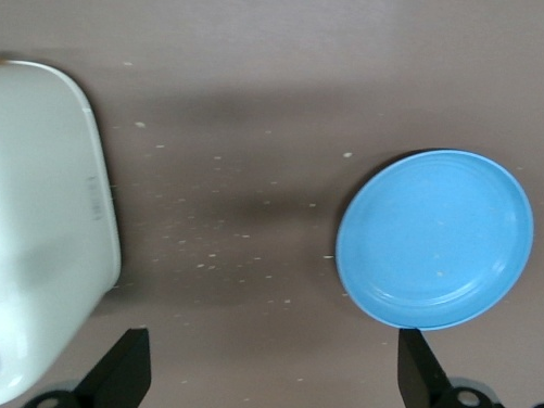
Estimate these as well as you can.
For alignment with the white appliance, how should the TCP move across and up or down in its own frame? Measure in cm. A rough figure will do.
17 cm to the left, 2 cm up.
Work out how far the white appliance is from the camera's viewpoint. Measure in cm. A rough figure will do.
26 cm.
